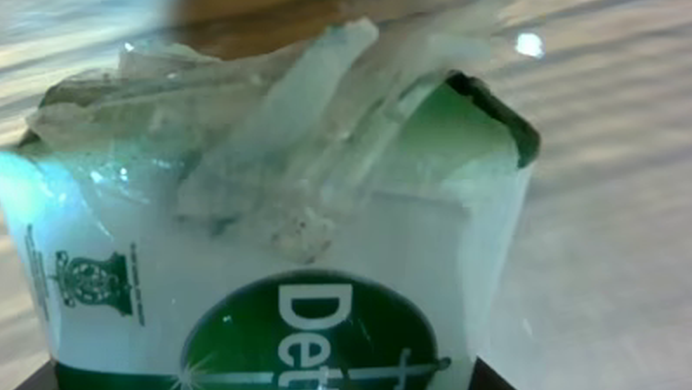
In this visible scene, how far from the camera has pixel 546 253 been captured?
161mm

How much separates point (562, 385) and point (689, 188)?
0.072 meters

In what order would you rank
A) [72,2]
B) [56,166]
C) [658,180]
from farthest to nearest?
[658,180], [72,2], [56,166]

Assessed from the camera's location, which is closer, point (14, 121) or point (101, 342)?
point (101, 342)

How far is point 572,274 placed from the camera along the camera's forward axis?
165 millimetres

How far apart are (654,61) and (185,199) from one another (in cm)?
12.0

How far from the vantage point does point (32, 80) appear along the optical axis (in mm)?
119

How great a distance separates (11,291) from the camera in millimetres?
150

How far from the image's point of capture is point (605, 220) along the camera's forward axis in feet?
0.513

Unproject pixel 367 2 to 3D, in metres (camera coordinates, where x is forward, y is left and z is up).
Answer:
(0.119, -0.004, 0.041)

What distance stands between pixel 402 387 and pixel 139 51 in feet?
0.301

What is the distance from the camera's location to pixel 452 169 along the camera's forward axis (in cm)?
5.6

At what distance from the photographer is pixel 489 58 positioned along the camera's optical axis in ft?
0.424

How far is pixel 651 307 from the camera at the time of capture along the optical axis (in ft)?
0.572

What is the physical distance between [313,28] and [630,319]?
0.125 m

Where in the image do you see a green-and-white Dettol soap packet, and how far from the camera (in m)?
(287,317), 0.058 m

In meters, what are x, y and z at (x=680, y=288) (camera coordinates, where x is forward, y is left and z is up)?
(0.171, -0.091, -0.025)

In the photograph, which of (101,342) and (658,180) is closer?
(101,342)
